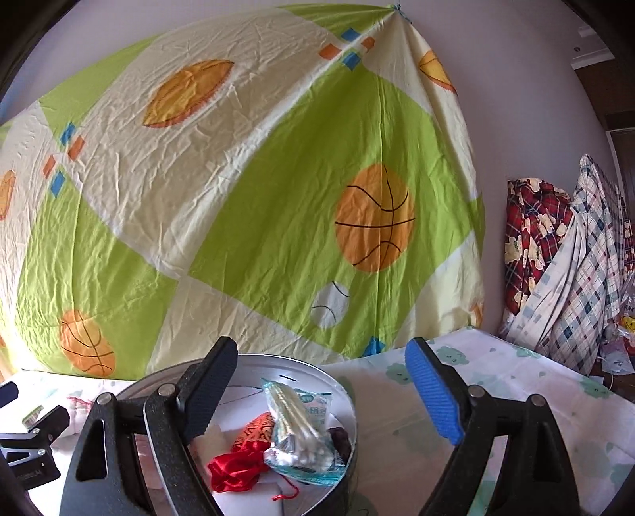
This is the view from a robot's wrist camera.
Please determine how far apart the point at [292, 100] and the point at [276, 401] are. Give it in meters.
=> 0.383
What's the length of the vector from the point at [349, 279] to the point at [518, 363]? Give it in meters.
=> 0.296
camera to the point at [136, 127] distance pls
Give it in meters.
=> 0.243
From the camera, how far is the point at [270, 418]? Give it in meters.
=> 0.190
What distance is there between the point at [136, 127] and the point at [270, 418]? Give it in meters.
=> 0.430
